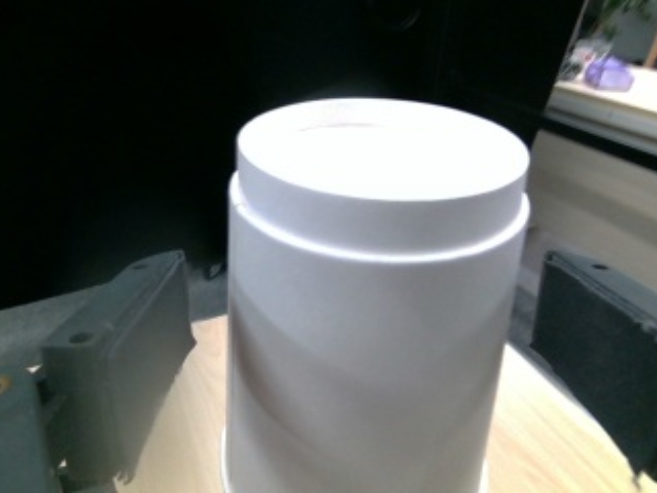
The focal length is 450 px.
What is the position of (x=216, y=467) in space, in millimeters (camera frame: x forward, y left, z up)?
(433, 110, -216)

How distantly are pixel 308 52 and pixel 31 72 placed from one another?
0.564 metres

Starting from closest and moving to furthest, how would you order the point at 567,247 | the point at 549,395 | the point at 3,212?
the point at 549,395 < the point at 3,212 < the point at 567,247

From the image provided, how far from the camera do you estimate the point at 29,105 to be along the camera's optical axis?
898mm

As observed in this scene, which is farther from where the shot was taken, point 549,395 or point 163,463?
point 549,395

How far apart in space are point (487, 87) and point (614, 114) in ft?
1.423

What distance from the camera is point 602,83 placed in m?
1.401

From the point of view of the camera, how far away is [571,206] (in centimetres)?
150.8

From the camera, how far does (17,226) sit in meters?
0.993

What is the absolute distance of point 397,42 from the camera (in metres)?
1.017

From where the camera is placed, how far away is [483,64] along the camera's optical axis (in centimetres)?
111.5

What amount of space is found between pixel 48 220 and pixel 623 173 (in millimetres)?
1565

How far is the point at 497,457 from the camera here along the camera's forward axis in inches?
17.78

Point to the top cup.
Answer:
[376, 298]

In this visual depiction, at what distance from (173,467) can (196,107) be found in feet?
2.531

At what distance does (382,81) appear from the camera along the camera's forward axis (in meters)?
1.052

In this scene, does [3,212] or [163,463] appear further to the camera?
[3,212]

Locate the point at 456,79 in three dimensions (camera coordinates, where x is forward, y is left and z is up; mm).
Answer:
(1121, -321, 420)
